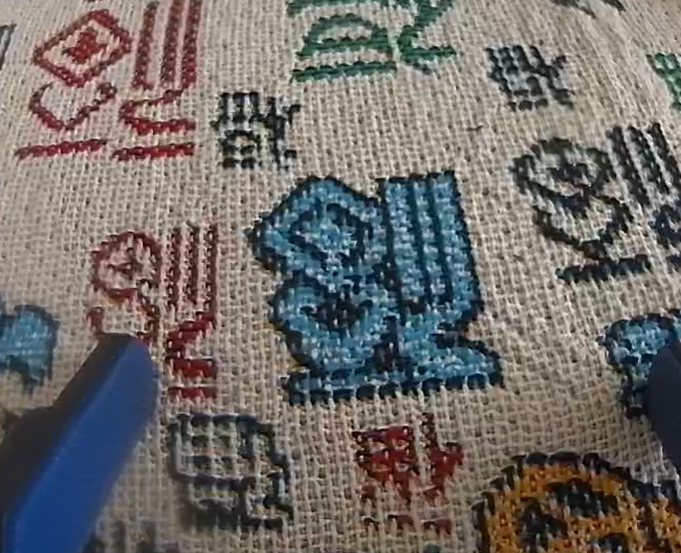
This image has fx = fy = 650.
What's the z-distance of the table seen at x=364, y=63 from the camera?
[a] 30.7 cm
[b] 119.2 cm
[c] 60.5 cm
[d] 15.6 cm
d
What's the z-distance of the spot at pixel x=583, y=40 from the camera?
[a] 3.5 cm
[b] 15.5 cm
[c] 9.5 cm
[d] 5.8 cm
b
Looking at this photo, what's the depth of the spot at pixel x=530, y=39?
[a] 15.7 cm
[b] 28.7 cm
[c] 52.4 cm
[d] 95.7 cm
a
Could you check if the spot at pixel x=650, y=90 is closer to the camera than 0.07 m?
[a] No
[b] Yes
a
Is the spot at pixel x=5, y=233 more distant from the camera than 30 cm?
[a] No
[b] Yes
a
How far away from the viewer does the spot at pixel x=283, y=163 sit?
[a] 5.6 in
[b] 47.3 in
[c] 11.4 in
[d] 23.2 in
a
